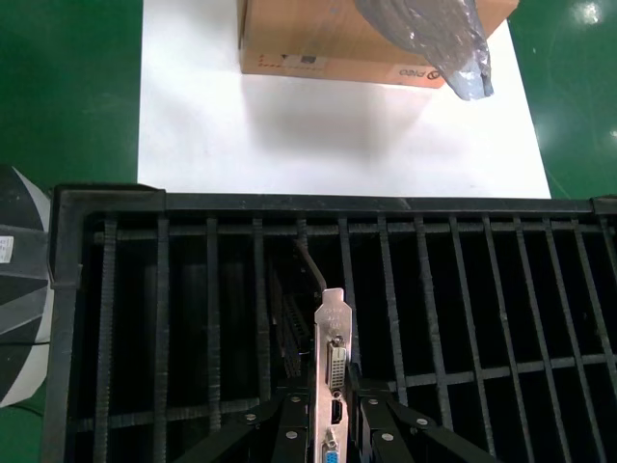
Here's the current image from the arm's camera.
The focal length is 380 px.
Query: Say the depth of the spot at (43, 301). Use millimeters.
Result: About 775 millimeters.
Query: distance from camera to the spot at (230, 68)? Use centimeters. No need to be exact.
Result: About 50 centimeters.
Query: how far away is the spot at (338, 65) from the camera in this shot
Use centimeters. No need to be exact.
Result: About 50 centimeters.
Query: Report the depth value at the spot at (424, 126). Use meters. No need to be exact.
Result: About 0.55 meters.
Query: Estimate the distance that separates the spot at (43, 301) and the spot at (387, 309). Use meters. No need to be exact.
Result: About 0.76 meters.
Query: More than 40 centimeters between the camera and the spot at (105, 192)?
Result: No.
